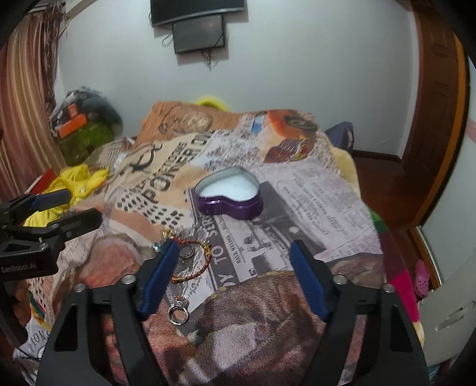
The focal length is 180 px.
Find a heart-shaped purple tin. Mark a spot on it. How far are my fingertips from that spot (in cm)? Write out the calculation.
Where the fingertips would meet: at (233, 246), depth ≈ 12.9 cm
Heart-shaped purple tin: at (238, 191), depth ≈ 28.7 cm
Forward = object depth - fingertip depth = 28.7 - 12.9 = 15.8 cm
Right of the fingertips ≈ 1.0 cm
Down from the fingertips ≈ -4.5 cm
Total distance = √(forward² + right² + down²) = √(15.8² + 1.0² + (-4.5)²) = 16.5 cm
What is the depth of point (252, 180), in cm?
30.0
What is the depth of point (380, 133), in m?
1.319
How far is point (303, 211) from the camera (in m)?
0.255
